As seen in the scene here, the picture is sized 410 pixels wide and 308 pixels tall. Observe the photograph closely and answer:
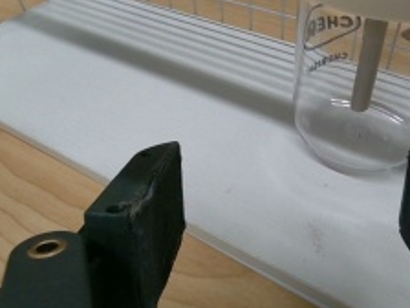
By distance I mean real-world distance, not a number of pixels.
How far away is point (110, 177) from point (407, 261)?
0.142 meters

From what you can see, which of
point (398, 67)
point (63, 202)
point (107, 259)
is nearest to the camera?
point (107, 259)

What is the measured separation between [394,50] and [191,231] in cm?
11.7

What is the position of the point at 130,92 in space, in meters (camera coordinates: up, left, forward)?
(0.037, 0.044, 0.251)

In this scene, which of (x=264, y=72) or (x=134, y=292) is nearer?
(x=134, y=292)

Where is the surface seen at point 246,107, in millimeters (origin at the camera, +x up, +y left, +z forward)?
(27, -24, 229)

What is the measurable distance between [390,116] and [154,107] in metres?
0.136

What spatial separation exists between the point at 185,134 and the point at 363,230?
10.5cm

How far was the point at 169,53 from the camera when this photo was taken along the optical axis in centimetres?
27.6

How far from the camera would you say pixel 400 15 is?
0.118 m

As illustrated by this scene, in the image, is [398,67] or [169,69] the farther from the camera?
[169,69]

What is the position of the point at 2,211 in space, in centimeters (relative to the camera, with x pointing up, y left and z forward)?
(-3.0, 10.3, 22.0)

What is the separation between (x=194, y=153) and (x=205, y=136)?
0.013 m

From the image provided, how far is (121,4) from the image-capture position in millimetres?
337

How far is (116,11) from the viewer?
1.080 feet

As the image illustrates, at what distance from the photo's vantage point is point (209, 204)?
0.606 ft

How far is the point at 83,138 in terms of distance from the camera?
0.747 feet

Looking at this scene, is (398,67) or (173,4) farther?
(173,4)

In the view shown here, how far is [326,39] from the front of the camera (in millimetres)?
144

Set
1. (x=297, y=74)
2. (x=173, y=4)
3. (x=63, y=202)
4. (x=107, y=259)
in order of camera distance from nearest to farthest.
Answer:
(x=107, y=259), (x=297, y=74), (x=63, y=202), (x=173, y=4)

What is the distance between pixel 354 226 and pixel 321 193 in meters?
0.022

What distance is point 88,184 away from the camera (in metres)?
0.226

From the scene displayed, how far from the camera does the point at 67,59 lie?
286mm
